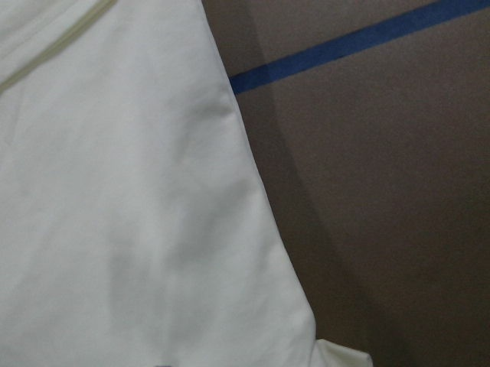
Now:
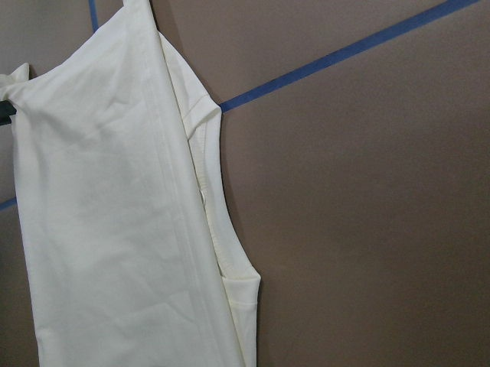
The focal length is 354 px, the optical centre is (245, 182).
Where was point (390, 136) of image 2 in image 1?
[457, 196]
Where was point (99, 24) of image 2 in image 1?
out of view
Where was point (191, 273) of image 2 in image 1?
out of view
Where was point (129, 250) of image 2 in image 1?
out of view
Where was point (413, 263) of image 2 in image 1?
out of view
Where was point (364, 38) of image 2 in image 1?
[412, 10]
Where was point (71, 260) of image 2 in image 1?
out of view
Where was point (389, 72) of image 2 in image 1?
[458, 76]
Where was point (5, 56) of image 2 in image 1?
out of view
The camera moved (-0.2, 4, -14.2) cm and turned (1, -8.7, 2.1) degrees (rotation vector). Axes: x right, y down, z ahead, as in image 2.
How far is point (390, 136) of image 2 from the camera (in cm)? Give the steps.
Match in image 1: (457, 196)
Lens distortion: small
With the camera's turn undone = (457, 196) rotated by (-1, 8.7, -2.1) degrees = (539, 194)
Parallax in x = 539 − 390 = 149 px
Pixels from centre = 539 − 245 = 294 px
Depth = (focal length × move right − pixels from centre × move ahead) ÷ parallax = (354 × (-0.2) − 294 × (-14.2)) ÷ 149 = (-70.8 − (-4174.8)) ÷ 149 = 4104 ÷ 149 = 27.5 cm
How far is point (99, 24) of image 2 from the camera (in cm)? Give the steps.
Match in image 1: out of view, so can't triangulate
Depth by eye ≈ 44.0 cm
